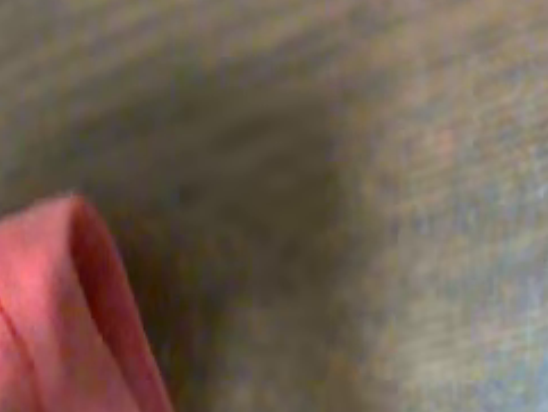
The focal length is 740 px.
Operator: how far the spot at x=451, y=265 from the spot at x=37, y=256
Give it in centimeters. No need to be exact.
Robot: Looks like 6 cm.
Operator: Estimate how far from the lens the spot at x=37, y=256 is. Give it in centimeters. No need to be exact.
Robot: About 11 cm from the camera.
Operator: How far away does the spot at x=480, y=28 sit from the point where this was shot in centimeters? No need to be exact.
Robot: The spot at x=480, y=28 sits about 11 cm away.
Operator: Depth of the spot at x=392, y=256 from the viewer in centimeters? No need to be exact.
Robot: Roughly 11 cm from the viewpoint.
